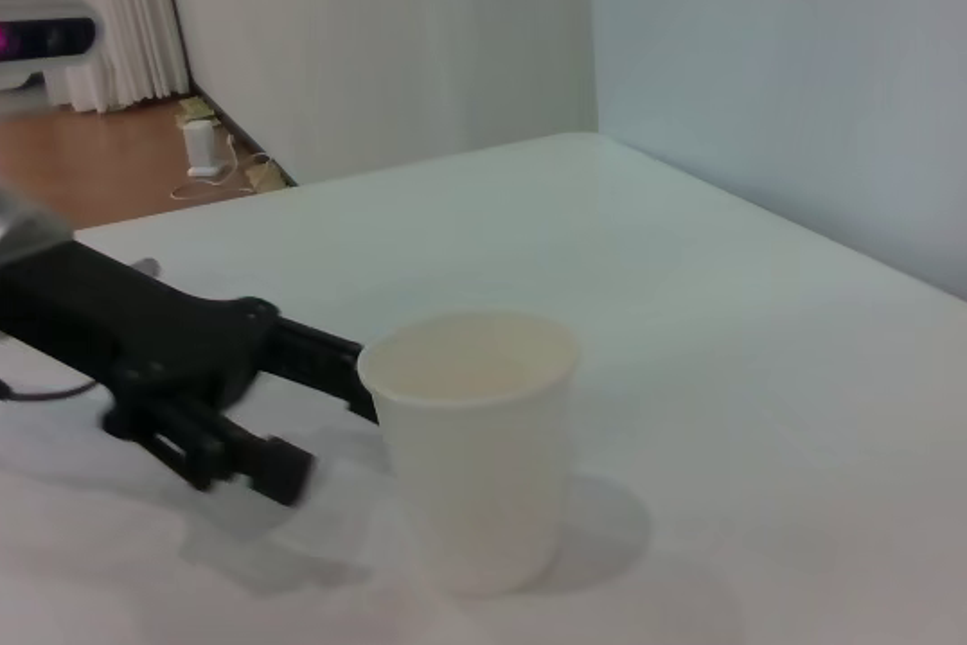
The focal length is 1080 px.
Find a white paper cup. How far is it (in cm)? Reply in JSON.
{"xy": [470, 385], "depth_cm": 38.1}
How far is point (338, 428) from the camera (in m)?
0.465
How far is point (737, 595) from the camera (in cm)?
36.1
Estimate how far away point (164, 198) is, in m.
2.487
